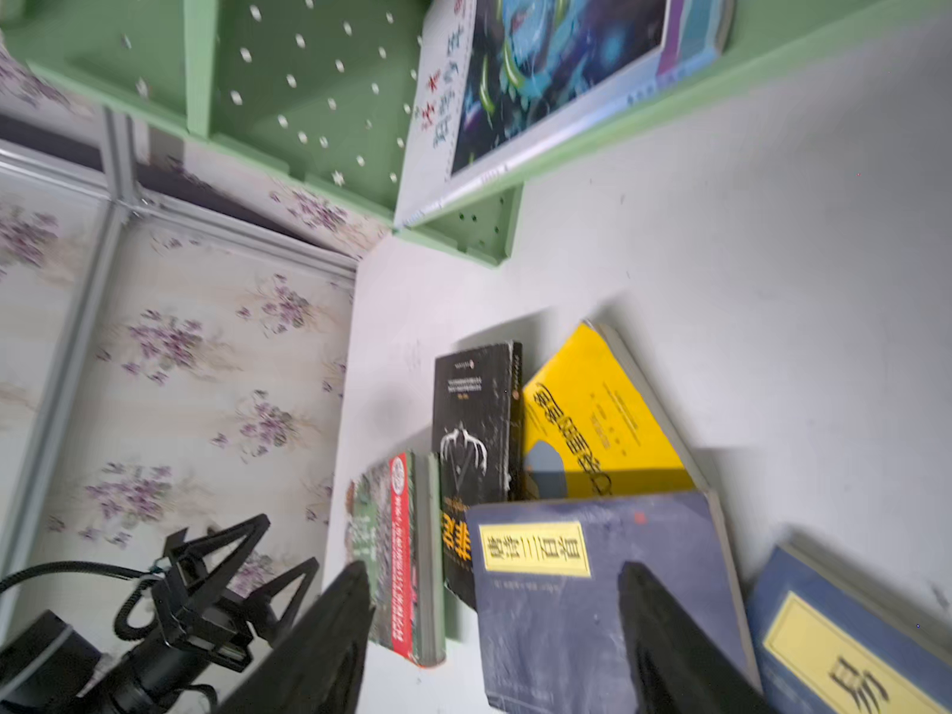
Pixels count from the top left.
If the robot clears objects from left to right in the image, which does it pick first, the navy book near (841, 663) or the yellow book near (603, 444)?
the yellow book
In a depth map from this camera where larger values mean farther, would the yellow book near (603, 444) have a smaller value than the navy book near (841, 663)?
no
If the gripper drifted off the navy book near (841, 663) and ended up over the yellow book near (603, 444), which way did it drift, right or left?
left
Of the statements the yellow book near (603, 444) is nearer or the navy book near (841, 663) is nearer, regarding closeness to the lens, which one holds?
the navy book is nearer
